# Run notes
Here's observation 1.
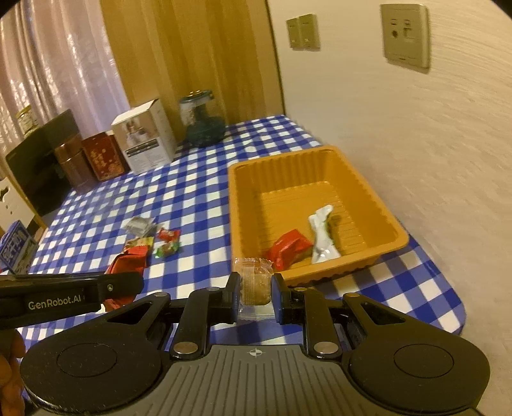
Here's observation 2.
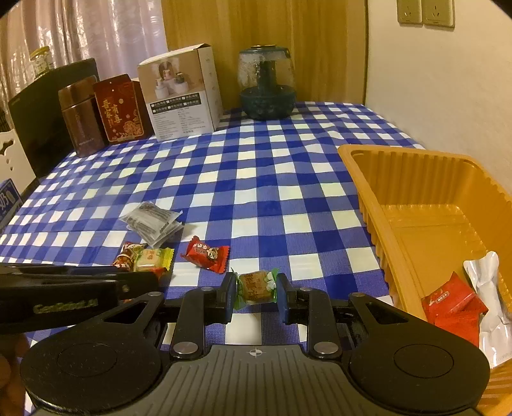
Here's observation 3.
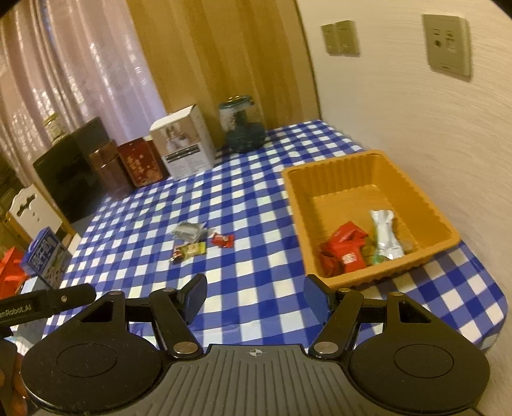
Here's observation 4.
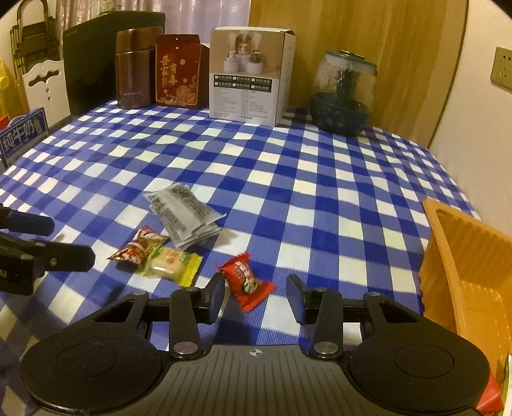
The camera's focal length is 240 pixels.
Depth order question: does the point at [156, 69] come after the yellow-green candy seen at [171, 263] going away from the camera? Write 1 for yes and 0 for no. 1
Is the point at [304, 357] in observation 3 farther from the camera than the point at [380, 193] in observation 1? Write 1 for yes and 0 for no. 0
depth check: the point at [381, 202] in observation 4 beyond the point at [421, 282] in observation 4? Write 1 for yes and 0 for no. 1
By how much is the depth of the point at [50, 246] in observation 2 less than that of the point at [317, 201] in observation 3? 20.8 centimeters
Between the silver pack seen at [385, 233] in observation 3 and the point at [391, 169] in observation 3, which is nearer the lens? The silver pack seen at [385, 233] in observation 3
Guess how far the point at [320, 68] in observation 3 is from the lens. Around 63.3 centimeters
